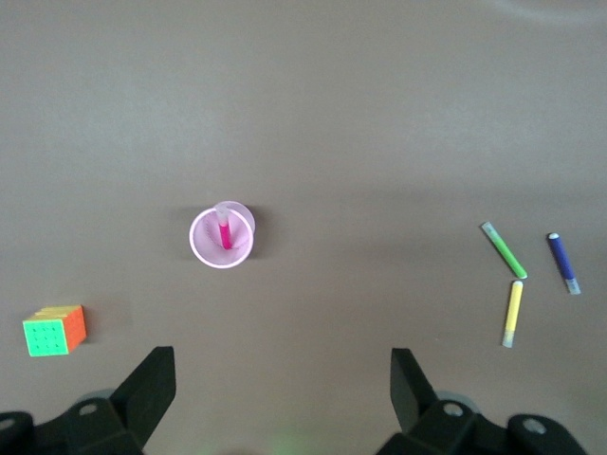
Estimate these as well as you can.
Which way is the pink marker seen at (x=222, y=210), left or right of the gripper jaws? Left
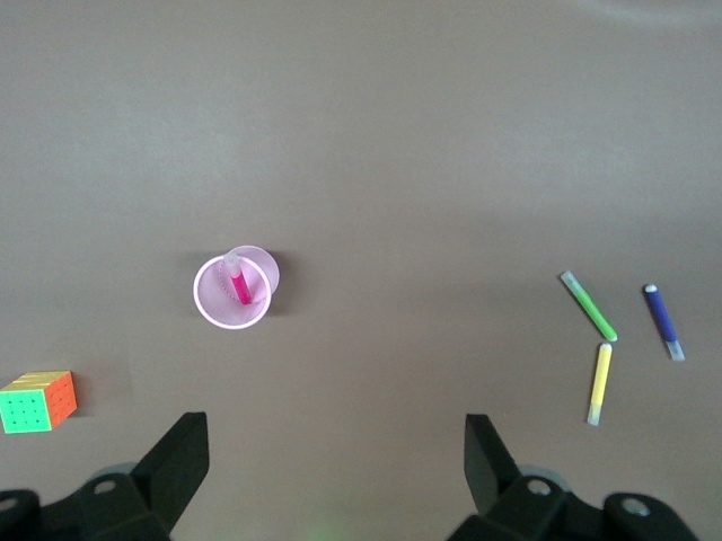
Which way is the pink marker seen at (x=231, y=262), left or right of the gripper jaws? Left
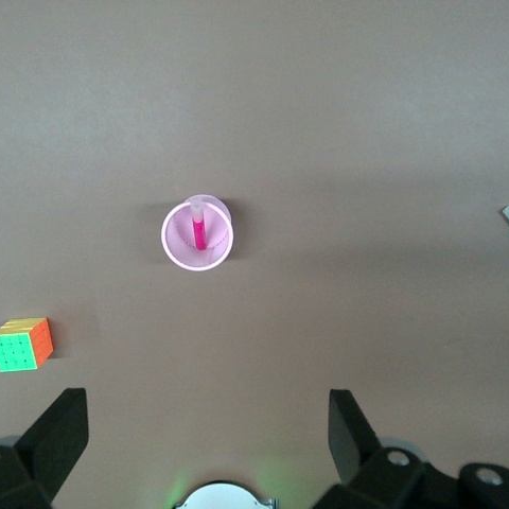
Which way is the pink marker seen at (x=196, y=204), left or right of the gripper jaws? Left
